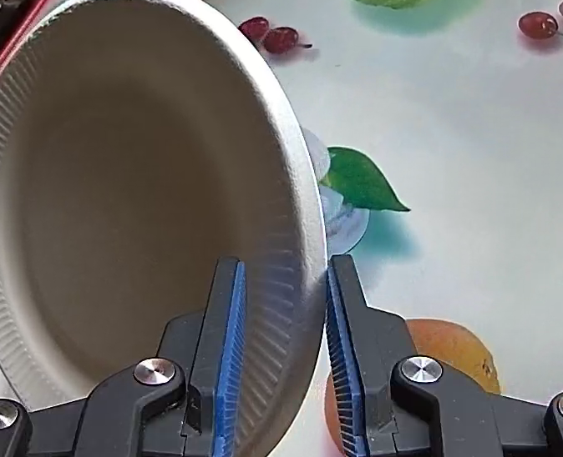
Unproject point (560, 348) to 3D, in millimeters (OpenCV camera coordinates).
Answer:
(101, 48, 167)

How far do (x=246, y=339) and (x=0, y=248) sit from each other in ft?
0.425

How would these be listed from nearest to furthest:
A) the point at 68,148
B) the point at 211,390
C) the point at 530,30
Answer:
the point at 211,390
the point at 68,148
the point at 530,30

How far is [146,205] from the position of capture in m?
0.167

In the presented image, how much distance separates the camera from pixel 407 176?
0.210 meters

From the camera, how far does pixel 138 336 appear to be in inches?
6.63

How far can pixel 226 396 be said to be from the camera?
0.282ft

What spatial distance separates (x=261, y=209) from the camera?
13.4 cm

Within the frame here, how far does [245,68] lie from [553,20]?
168 mm

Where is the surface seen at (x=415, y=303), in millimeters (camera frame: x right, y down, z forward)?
(51, 30, 193)

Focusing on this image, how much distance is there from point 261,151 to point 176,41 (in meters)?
0.049

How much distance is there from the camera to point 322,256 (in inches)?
4.88

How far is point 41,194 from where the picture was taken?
7.66 inches

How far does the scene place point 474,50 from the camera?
217 millimetres

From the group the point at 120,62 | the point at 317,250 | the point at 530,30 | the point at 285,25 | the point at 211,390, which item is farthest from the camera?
the point at 285,25

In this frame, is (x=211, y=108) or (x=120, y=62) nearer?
(x=211, y=108)

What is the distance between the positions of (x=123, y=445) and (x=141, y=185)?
113 mm

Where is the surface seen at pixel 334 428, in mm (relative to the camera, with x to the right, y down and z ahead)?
(20, 78, 189)

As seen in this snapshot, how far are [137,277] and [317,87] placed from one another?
0.421ft

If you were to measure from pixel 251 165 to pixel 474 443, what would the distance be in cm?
9.2

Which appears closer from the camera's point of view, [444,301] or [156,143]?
[156,143]

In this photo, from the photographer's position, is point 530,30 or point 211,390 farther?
point 530,30

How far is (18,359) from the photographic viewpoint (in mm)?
187
